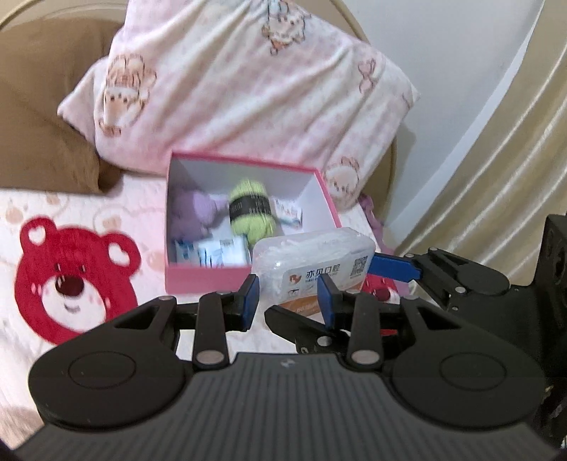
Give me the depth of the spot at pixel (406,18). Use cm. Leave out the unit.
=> 47.7
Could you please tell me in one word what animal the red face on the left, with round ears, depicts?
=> Bear
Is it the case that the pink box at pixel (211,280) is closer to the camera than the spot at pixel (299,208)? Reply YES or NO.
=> YES.
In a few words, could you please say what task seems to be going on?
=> Moving packaged items into or out of a box
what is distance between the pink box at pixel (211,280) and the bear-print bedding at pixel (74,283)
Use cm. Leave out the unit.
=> 21.9
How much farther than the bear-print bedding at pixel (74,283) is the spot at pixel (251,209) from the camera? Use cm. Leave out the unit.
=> 14.2
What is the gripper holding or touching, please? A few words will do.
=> A clear plastic-wrapped package
